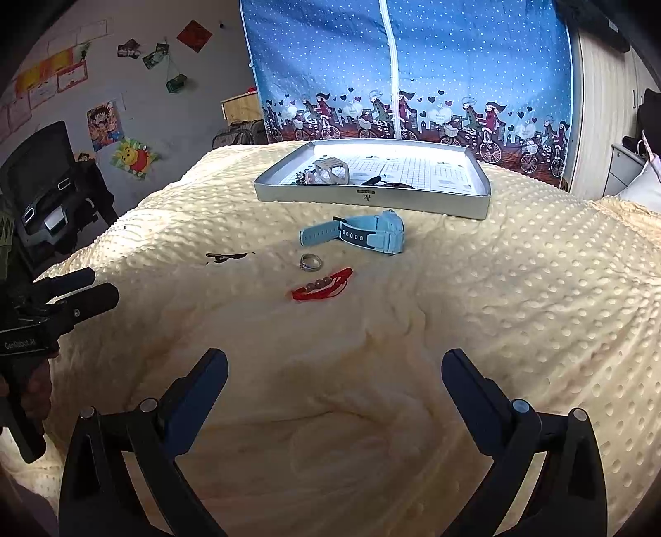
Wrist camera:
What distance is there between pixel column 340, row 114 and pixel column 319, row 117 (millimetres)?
119mm.

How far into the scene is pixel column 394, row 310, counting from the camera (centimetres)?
18.6cm.

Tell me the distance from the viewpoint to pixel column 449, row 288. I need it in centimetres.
20.1cm.

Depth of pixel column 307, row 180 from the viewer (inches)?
13.8in.

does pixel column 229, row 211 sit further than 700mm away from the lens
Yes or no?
No.

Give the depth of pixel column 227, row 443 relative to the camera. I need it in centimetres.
11.3cm.

